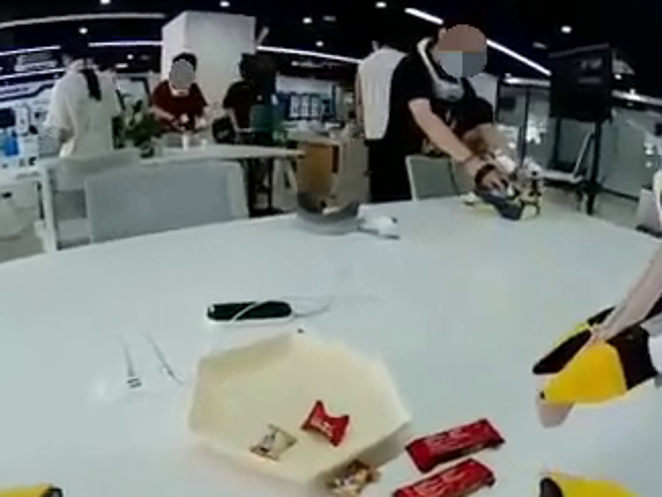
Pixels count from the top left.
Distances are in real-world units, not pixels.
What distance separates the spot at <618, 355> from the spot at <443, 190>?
approx. 1.605 metres
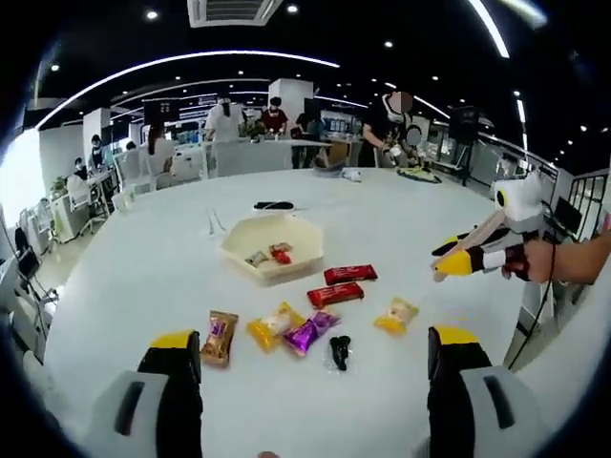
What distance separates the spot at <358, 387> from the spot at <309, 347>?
approx. 0.084 metres
